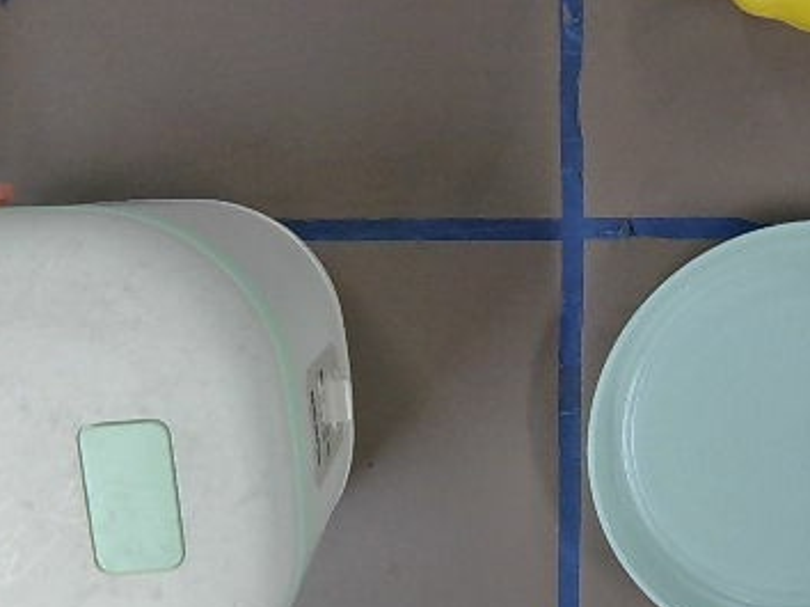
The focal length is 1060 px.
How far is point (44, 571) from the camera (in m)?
0.311
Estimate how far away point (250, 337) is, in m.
0.320
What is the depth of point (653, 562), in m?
0.492
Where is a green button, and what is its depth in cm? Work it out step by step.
Position in the image: (126, 459)
Endpoints: (122, 423), (142, 570)
Size in the image = sqrt((142 - 122)**2 + (570 - 423)**2) = 148 px
True size ~ 4.5 cm
Distance = focal length * true size / size in the image = 1060 * 4.5 / 148 = 32.2 cm
